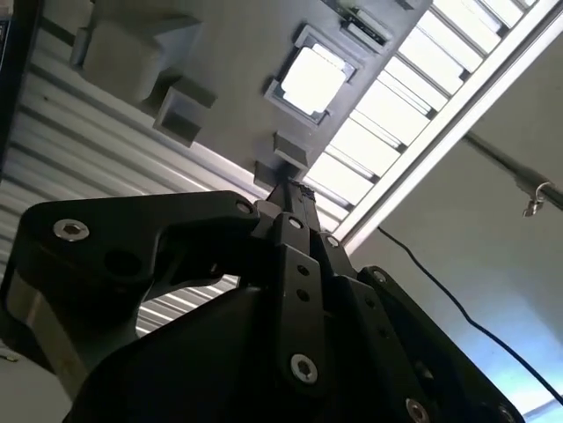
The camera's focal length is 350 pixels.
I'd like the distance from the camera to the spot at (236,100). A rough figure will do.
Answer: around 30 cm
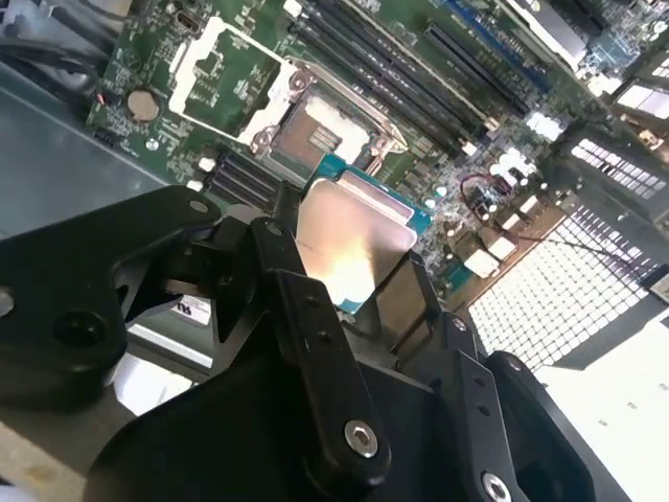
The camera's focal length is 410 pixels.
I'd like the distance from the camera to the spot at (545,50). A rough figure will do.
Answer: around 20 cm
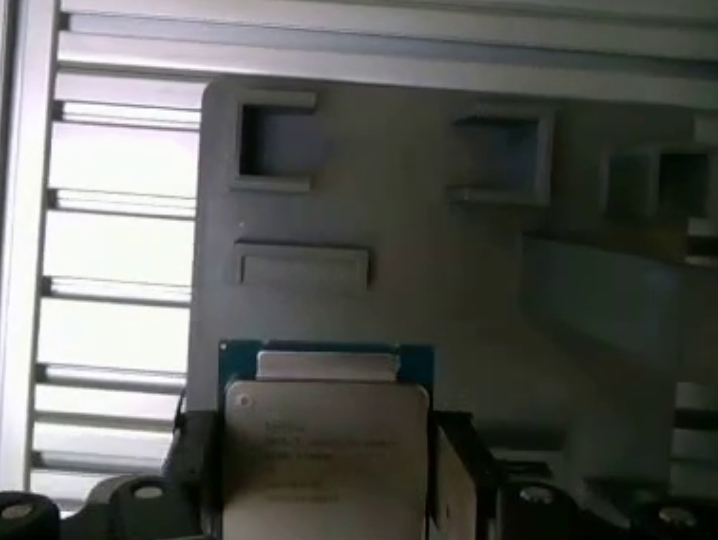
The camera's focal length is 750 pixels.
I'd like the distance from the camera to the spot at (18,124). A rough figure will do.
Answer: around 32 cm
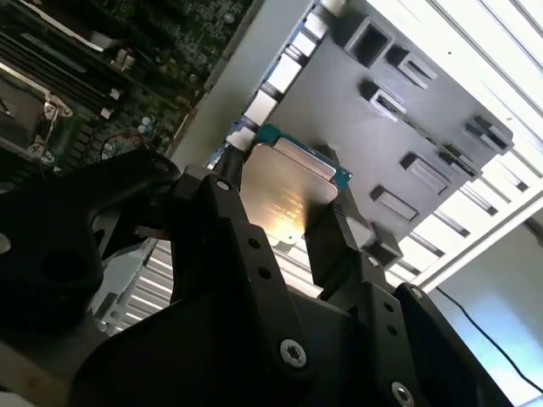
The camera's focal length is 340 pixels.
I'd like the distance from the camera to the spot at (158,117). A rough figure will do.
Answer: around 31 cm
